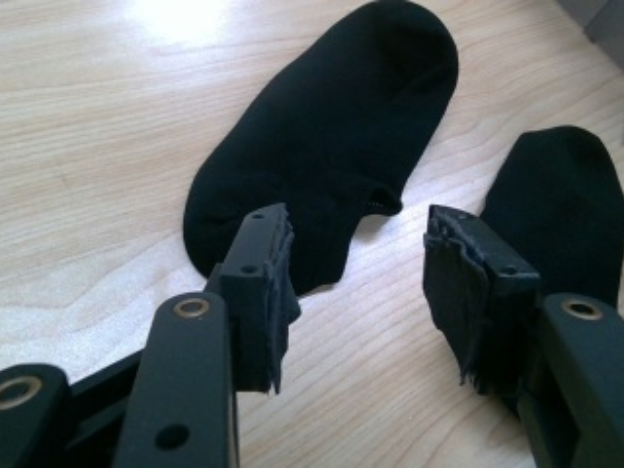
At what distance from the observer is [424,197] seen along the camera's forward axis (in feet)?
0.676

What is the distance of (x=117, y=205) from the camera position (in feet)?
0.563

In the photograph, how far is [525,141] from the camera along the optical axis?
228 millimetres

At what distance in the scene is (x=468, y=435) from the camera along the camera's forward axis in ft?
0.534

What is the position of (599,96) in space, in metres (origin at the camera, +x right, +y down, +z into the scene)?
(0.186, -0.089, 0.269)

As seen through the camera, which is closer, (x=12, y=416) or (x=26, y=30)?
(x=12, y=416)

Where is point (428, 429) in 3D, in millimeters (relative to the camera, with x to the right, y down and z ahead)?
(44, 75, 160)

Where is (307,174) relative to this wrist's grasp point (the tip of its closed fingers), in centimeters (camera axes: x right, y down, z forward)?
(-1.3, -2.8, 7.3)

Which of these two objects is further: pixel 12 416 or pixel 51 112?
pixel 51 112

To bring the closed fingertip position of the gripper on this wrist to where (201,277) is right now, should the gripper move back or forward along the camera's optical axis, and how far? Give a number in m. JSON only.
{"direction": "forward", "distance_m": 0.055}

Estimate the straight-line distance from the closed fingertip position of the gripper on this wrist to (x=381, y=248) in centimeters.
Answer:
8.0

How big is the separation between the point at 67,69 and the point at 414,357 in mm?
200

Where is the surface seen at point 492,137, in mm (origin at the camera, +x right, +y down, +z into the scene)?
(100, -53, 233)

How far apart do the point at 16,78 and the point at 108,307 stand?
0.374 feet

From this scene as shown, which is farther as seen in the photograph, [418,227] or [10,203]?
[418,227]

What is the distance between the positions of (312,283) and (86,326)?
0.277 ft

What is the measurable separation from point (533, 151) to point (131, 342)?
0.690ft

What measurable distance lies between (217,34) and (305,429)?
19.4 centimetres

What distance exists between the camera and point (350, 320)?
172 mm

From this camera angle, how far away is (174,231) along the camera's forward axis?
17.2 cm

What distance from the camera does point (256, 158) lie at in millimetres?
182

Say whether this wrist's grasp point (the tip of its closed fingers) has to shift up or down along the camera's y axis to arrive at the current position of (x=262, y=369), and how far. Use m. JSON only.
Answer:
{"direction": "down", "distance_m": 0.024}

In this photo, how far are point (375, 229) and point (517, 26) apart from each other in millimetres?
197

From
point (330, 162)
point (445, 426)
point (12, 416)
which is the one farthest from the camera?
point (330, 162)

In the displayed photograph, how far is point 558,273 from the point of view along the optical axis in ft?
0.622

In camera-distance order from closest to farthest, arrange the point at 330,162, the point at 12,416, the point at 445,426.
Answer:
the point at 12,416
the point at 445,426
the point at 330,162

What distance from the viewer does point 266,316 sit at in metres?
0.080
